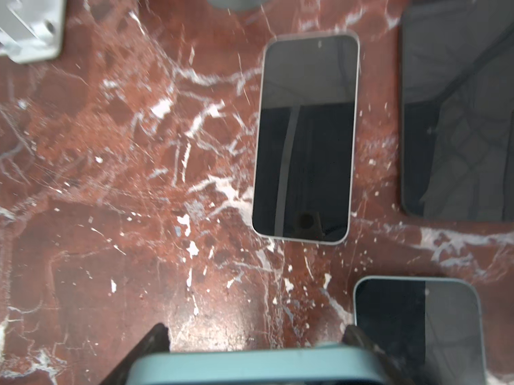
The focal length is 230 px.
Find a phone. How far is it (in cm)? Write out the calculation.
Location: (309, 82)
Edges: (258, 133), (354, 138)
Size in pixels = √((354 - 258)² + (138 - 133)²) = 96 px
True size ≈ 7.1 cm
Distance = focal length · true size / size in pixels = 230 · 7.1 / 96 = 17.0 cm
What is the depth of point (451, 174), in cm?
15.1
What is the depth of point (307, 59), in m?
0.18
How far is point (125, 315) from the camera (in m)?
0.20
